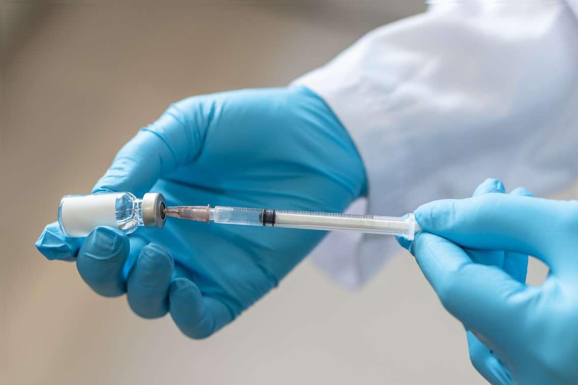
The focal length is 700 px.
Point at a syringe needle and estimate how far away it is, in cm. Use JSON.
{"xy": [190, 212], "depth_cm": 25.0}
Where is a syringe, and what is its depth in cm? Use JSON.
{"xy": [299, 218], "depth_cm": 24.5}
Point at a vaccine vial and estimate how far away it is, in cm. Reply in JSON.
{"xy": [110, 212], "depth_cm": 24.0}
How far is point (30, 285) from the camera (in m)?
0.352
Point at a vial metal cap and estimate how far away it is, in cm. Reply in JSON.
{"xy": [153, 210], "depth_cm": 23.8}
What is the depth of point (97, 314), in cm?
34.8
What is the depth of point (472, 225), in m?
0.223
